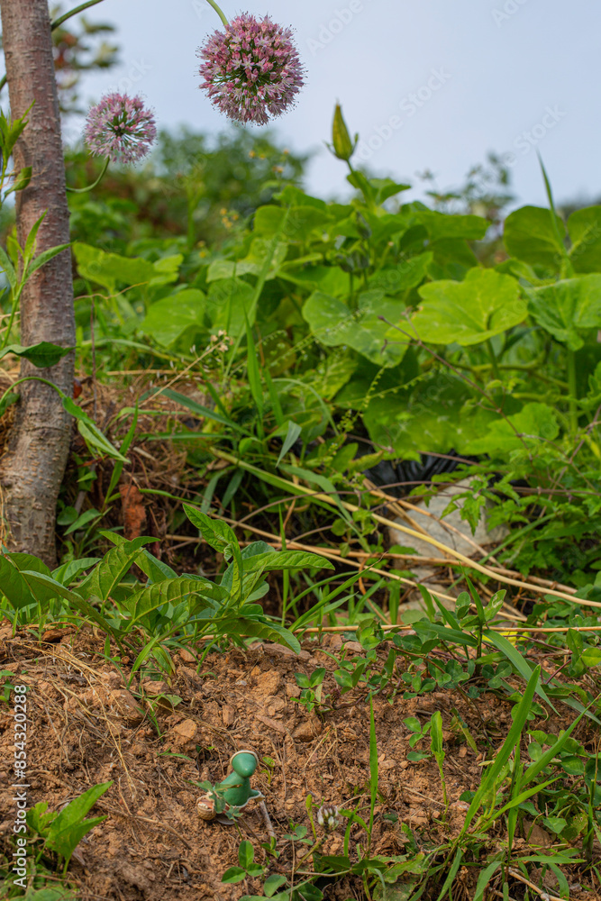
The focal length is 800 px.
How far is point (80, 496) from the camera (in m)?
0.791
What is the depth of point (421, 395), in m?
1.019
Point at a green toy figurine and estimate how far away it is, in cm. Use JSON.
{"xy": [232, 789], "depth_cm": 48.5}
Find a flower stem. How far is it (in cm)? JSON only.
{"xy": [572, 392], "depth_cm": 97.0}
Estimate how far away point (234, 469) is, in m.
0.887
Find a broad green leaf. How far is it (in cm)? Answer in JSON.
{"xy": [420, 416], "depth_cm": 98.5}
